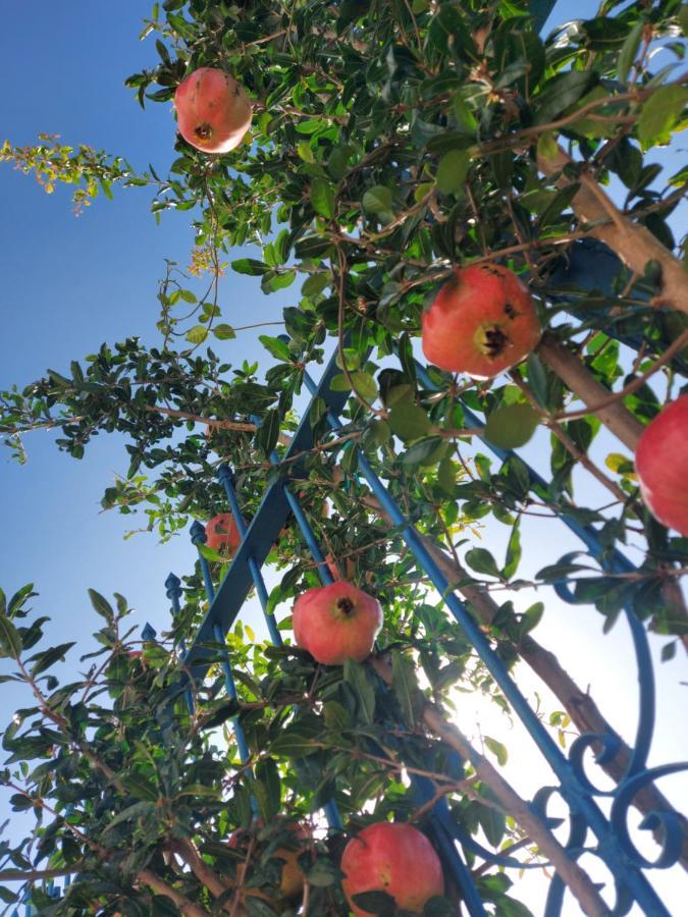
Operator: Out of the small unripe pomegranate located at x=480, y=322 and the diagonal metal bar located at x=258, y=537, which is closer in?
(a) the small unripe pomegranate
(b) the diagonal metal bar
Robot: a
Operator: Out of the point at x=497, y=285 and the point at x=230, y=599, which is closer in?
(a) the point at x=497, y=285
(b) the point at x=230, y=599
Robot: a
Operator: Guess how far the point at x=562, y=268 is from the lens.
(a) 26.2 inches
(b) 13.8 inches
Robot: a
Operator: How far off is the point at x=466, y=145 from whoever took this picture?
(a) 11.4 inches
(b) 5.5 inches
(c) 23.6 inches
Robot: c
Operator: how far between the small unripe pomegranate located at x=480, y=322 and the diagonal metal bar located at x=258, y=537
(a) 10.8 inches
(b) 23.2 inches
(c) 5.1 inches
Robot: b
